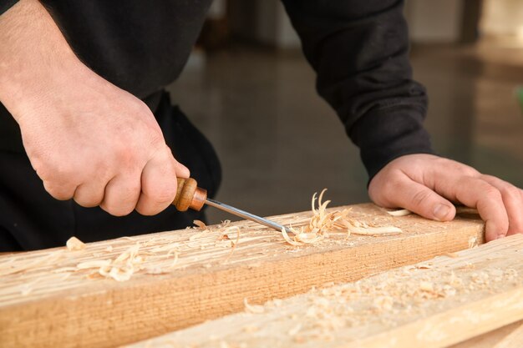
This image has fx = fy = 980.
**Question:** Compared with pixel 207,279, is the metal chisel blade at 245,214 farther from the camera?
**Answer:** Yes

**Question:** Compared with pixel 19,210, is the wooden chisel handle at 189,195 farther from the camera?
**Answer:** No

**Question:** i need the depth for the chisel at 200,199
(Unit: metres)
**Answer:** 0.803

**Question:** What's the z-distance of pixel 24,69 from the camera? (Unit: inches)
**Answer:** 28.5

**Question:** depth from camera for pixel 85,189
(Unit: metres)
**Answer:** 0.747

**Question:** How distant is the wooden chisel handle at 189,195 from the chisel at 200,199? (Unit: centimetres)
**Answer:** 1.6

